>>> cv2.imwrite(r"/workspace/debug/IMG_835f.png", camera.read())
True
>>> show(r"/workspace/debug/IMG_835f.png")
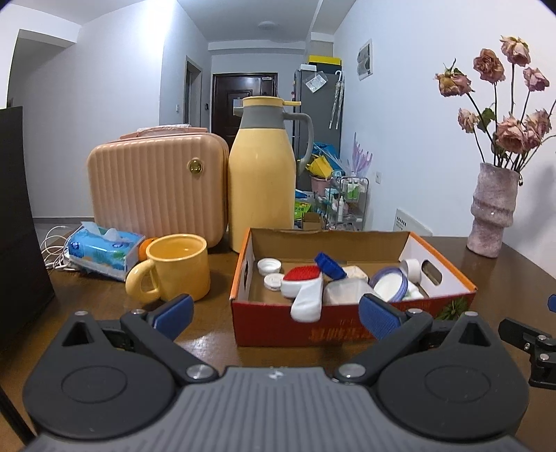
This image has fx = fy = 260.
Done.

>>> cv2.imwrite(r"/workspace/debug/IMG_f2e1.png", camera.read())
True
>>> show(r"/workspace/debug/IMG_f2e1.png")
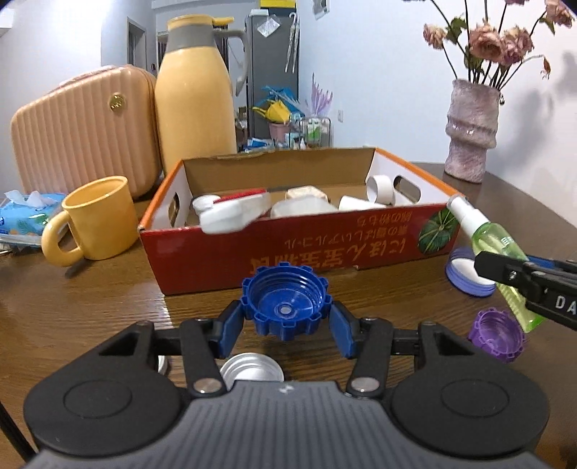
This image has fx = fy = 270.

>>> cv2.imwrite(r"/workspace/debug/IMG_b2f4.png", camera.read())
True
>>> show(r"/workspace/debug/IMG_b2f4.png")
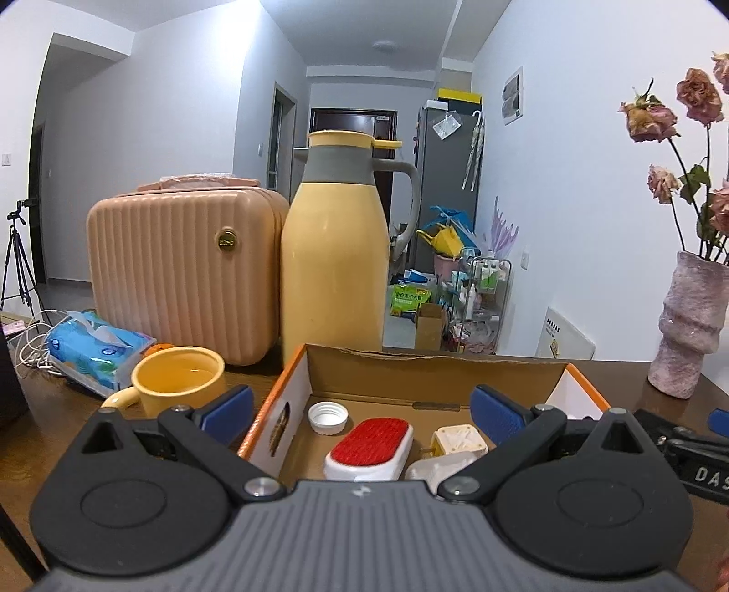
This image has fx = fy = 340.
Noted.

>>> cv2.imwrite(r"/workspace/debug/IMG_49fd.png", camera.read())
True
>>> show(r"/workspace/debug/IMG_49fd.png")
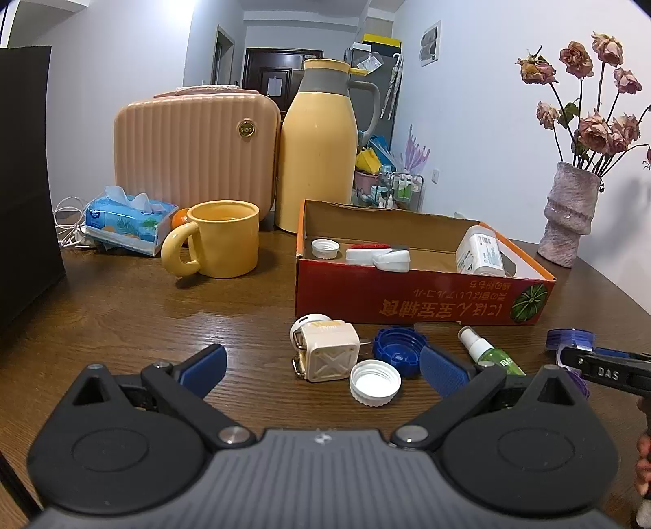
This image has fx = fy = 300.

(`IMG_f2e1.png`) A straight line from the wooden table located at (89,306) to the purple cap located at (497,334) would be 15 in long.
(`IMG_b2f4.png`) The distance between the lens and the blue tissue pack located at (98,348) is 13 in.
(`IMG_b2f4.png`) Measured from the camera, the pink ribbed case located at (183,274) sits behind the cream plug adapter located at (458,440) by 4 in.
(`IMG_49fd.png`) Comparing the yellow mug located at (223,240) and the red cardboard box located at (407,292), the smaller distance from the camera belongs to the red cardboard box.
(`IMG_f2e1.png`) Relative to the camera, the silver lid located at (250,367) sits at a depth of 6 in.
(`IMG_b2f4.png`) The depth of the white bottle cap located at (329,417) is 14 in.
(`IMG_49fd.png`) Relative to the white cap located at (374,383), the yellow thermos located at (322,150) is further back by 10 in.
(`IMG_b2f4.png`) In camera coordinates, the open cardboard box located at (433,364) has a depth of 15 in.
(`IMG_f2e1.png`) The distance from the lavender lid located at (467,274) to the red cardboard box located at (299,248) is 8 in.
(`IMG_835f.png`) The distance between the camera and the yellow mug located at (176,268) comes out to 13 in.
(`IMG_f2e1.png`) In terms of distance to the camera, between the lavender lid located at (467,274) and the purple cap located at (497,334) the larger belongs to the lavender lid.
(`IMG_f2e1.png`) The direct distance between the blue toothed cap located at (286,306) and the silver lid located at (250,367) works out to 2 in.
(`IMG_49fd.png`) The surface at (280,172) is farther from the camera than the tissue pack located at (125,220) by 5 in.
